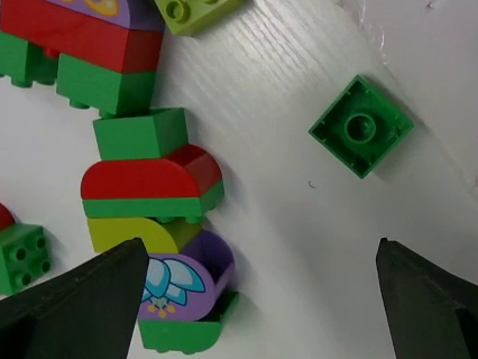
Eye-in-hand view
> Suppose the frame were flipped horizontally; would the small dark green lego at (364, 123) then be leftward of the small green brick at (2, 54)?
yes
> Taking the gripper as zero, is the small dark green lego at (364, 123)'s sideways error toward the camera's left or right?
right
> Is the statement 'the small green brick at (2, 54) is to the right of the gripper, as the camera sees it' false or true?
false
